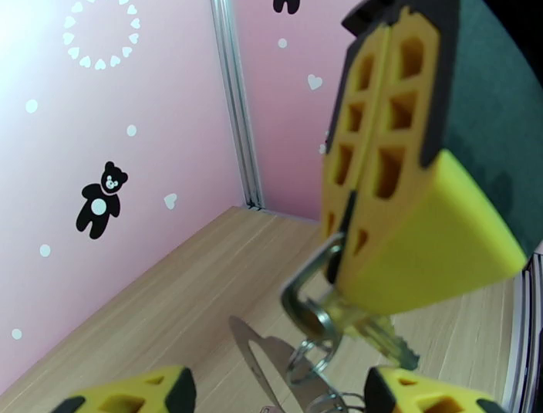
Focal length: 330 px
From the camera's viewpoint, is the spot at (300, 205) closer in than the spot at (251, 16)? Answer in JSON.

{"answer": false}

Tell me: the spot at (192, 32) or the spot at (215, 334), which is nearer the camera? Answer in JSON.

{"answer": "spot at (215, 334)"}

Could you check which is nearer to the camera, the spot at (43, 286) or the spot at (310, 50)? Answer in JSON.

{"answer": "spot at (43, 286)"}

